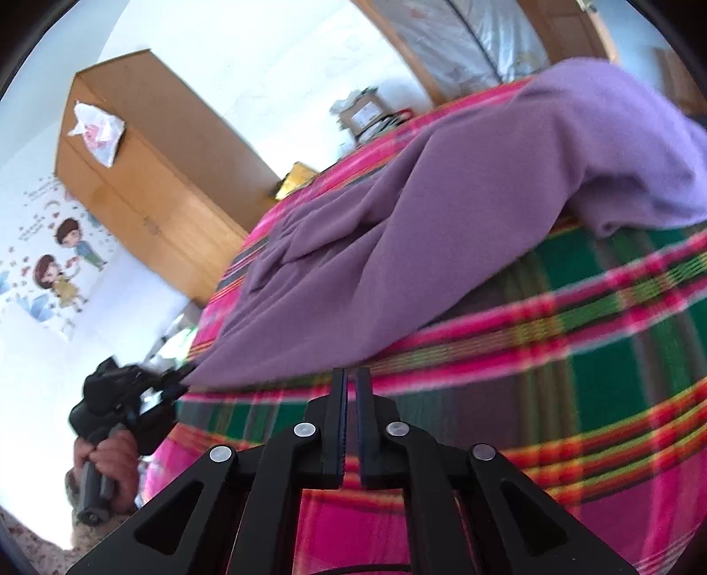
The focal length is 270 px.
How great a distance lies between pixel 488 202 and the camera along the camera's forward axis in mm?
139

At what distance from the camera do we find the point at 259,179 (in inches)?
52.36

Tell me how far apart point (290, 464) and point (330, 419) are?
0.088 ft

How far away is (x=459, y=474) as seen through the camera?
65mm

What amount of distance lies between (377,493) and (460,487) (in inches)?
2.82

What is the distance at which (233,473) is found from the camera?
0.206 ft

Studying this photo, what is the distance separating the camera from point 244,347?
0.24 metres

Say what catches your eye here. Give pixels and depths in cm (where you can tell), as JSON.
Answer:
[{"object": "garment", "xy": [442, 220], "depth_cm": 14.9}, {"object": "plastic bag", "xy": [97, 132]}, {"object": "wooden wardrobe", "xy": [146, 186], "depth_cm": 88.6}, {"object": "bedcover", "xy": [574, 354], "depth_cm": 9.9}]

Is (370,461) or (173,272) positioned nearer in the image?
(370,461)

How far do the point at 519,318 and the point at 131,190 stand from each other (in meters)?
1.48

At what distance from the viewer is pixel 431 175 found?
6.00 inches

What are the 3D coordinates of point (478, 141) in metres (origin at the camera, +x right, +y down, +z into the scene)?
(0.080, -0.104, 0.138)

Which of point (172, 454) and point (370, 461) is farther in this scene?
point (172, 454)

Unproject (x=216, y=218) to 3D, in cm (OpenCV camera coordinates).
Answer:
(-59.0, -37.2, 103.4)

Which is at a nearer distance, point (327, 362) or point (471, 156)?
point (471, 156)

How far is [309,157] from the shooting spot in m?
1.32

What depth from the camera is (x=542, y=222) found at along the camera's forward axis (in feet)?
0.42

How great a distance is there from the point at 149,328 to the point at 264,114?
1444 millimetres
